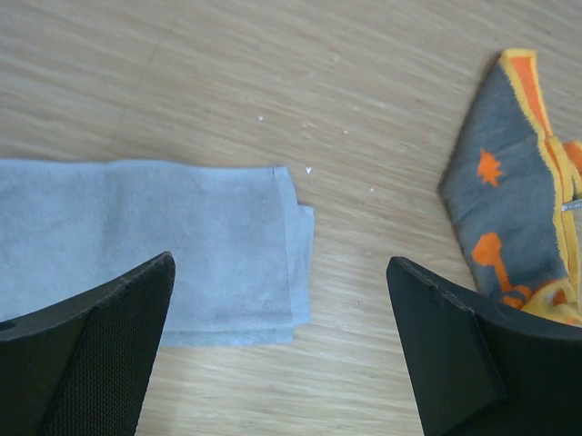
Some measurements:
Question: What advance is still needed to bring the fingertips level with the patterned towel seen at [506, 213]? Report lengths in cm. Answer in a sentence.
Answer: The approach depth from the fingertips to the patterned towel seen at [506, 213] is about 15.8 cm.

Question: Before grasping the grey towel seen at [155, 241], does the gripper need to go left? Return a boolean.
Answer: true

Question: Sideways adjustment for the patterned towel seen at [506, 213]? Report lengths in cm. Answer in a sentence.
Answer: To be in line with the patterned towel seen at [506, 213], the fingertips should slide 22.8 cm right.

Question: How much more forward travel do the fingers need to be level with the grey towel seen at [155, 241]? Report lengths in cm. Answer in a sentence.
Answer: The forward distance from the fingertips along the gripper's pointing direction to the grey towel seen at [155, 241] is 9.6 cm.

